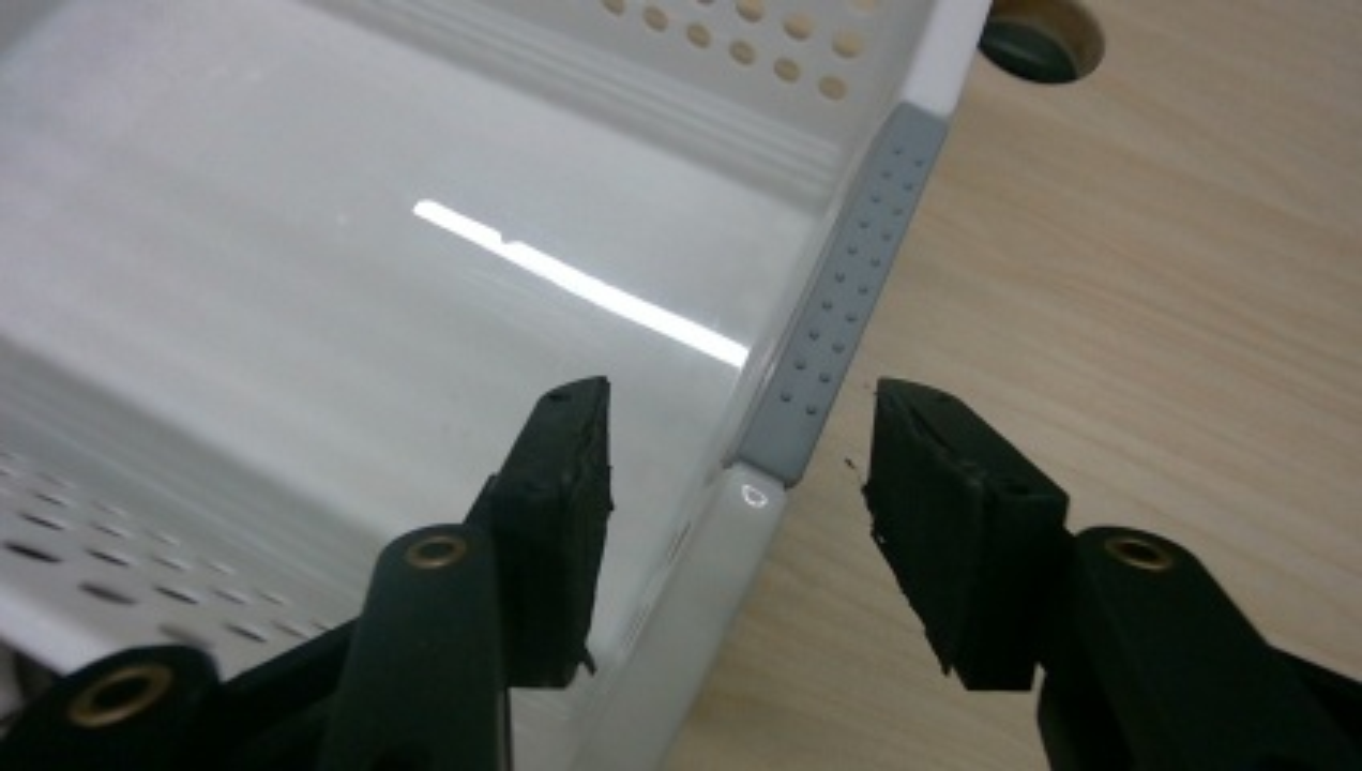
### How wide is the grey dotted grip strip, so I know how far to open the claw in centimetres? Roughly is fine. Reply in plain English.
The span of the grey dotted grip strip from edge to edge is 1 cm.

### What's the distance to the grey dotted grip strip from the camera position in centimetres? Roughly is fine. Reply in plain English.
The grey dotted grip strip sits 12 cm from the camera.

